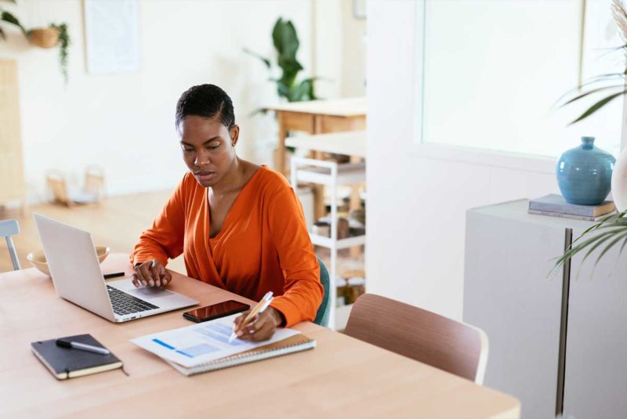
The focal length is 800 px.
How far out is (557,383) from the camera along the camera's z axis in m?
2.36

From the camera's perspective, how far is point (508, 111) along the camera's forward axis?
3.01 meters

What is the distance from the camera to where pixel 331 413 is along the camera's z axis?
4.16ft

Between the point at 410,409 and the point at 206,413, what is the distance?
0.33 metres

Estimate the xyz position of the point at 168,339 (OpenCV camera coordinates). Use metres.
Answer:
(-0.29, 0.26, 1.58)

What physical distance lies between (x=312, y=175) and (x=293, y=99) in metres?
3.33

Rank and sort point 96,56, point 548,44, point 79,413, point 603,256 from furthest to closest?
point 96,56
point 548,44
point 603,256
point 79,413

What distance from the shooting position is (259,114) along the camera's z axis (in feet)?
25.0

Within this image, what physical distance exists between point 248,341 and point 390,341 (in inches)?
12.9

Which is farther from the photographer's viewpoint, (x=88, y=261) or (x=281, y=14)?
(x=281, y=14)

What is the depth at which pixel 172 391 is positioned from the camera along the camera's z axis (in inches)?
53.6

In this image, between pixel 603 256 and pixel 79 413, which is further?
pixel 603 256

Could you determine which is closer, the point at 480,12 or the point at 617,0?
the point at 617,0

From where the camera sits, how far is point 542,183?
2.84 meters

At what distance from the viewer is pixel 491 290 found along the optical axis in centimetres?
250

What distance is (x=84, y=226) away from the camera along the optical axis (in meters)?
5.57

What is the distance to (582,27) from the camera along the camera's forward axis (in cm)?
272

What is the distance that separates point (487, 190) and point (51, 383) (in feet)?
6.67

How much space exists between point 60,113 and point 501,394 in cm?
571

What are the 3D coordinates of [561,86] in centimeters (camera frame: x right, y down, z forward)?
(88, -43, 281)

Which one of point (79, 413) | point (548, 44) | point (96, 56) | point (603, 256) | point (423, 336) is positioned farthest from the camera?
point (96, 56)

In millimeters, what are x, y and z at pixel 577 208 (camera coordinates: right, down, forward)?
(781, -2, 2359)

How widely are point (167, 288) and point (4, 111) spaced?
437 centimetres
